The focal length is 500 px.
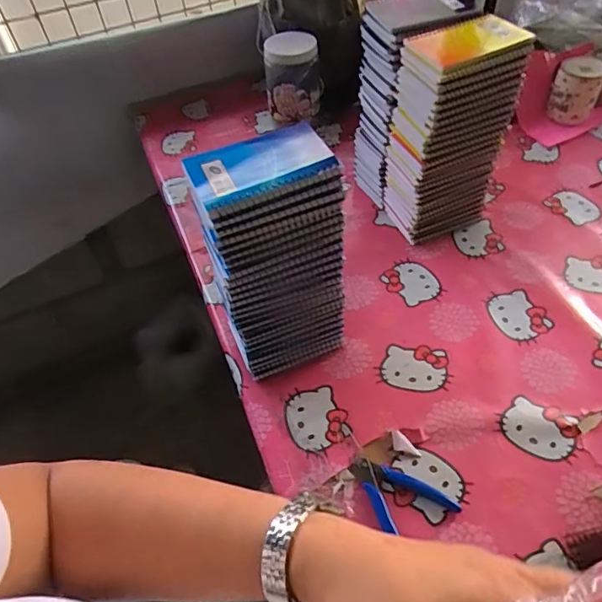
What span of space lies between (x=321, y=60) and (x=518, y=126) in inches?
15.25

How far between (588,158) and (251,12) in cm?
72.7

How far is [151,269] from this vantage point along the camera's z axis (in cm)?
130.2

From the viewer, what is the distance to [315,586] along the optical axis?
236 millimetres

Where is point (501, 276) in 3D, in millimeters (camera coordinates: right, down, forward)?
(293, -36, 726)

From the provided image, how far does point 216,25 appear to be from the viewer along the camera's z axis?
3.335 feet

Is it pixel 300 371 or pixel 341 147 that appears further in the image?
pixel 341 147

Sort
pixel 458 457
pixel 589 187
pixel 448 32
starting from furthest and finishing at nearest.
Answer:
1. pixel 589 187
2. pixel 448 32
3. pixel 458 457

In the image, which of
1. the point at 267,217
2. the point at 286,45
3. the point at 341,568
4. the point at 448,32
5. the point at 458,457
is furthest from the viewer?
the point at 286,45

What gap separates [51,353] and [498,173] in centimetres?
117.1

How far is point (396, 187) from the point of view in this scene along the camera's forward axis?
0.76 meters

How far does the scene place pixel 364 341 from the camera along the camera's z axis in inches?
26.32

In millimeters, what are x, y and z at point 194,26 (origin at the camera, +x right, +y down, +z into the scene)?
(-209, -537, 972)

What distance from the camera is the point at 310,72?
0.92 m

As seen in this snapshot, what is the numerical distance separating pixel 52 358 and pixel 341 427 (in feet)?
3.38

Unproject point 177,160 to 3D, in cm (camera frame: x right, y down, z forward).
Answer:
(-23.7, -26.9, 95.2)

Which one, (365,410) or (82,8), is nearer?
(365,410)

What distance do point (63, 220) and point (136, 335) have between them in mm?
419

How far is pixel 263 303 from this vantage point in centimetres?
54.3

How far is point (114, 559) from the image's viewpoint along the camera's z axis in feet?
0.99

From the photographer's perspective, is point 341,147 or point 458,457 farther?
point 341,147

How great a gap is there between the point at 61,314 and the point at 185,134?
2.076 ft

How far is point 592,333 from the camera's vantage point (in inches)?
25.61
